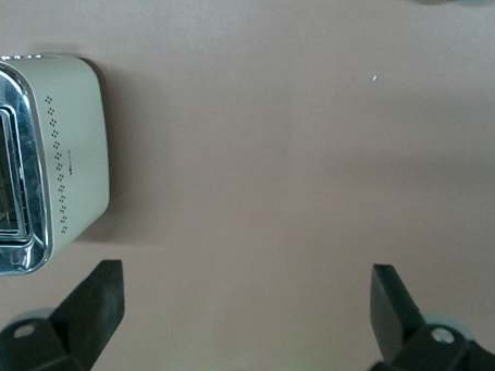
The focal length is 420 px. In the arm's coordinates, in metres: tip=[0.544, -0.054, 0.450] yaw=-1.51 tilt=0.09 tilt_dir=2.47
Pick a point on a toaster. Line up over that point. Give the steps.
Toaster: pixel (25, 114)
Spot straight below the gripper: (286, 121)
Error right in the picture ≈ -0.270 m
Error up in the picture ≈ 0.037 m
Picture right, in the arm's axes = (cos(yaw), sin(yaw)) = (cos(-1.51), sin(-1.51)) = (0.061, -0.998)
Picture up, in the arm's axes = (-sin(yaw), cos(yaw)) = (0.998, 0.061)
Move = error right · picture right + error up · picture up = -0.270 · (0.061, -0.998) + 0.037 · (0.998, 0.061) = (0.020, 0.272) m
Goal = tip + move = (0.544, -0.054) + (0.020, 0.272) = (0.564, 0.218) m
Distance to move = √(0.020² + 0.272²) = 0.273 m
Already lined up (within 0.02 m)? 0.273 ≥ 0.02, so no
